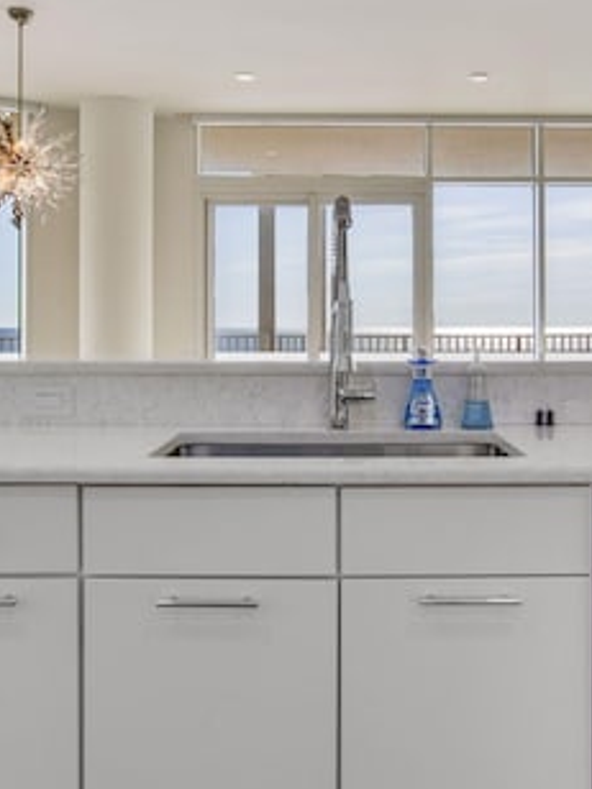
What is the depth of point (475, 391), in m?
2.117
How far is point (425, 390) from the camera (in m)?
2.131
